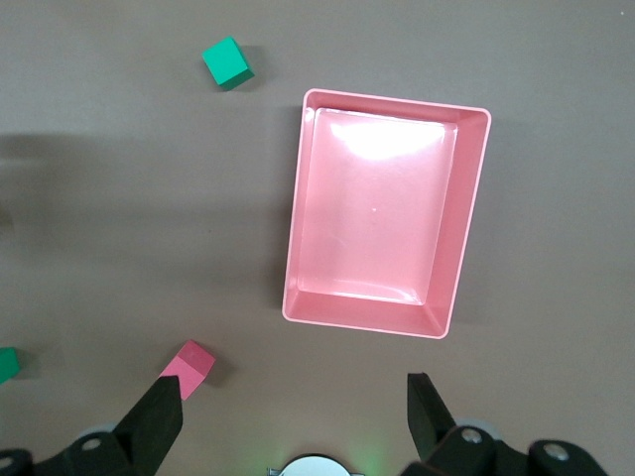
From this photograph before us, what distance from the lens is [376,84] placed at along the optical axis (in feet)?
1.883

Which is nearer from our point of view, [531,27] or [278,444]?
[531,27]

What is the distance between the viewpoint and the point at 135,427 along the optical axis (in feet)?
0.373

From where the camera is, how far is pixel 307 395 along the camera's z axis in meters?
0.701

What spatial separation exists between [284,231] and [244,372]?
27.4 cm

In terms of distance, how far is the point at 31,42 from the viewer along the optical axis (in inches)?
22.94

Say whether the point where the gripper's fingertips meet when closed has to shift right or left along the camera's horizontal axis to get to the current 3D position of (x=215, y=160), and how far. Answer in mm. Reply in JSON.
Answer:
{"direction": "left", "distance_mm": 155}

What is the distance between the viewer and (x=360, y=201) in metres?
0.615

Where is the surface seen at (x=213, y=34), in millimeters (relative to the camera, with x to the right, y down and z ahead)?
(-158, -307, 568)

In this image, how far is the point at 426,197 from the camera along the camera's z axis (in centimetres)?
60.7

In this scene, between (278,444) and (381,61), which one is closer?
(381,61)

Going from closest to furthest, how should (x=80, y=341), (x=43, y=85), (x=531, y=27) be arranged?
(x=531, y=27) → (x=43, y=85) → (x=80, y=341)

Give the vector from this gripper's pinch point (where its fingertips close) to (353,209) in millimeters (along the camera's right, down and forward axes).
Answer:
(65, -108, 455)

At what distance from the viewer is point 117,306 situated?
26.72 inches

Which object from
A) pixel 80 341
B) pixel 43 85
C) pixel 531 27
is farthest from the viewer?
pixel 80 341

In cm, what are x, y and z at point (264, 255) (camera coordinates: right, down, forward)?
(-9.2, 2.6, 64.4)

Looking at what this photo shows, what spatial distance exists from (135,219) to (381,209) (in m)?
0.408

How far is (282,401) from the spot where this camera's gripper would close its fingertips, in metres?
0.596

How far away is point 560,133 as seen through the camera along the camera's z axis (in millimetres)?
576

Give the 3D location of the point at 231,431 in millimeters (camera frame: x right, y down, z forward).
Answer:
(-168, 367, 728)

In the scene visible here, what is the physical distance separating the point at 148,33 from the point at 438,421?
0.655 m

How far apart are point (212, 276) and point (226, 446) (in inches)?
13.69

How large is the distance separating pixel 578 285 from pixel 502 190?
20.9 centimetres

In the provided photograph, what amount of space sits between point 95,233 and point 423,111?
1.849ft

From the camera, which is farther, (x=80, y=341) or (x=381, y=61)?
(x=80, y=341)

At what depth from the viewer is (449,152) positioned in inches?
23.20

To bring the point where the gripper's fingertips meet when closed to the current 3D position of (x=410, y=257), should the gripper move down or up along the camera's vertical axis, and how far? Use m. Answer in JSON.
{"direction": "up", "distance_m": 0.031}
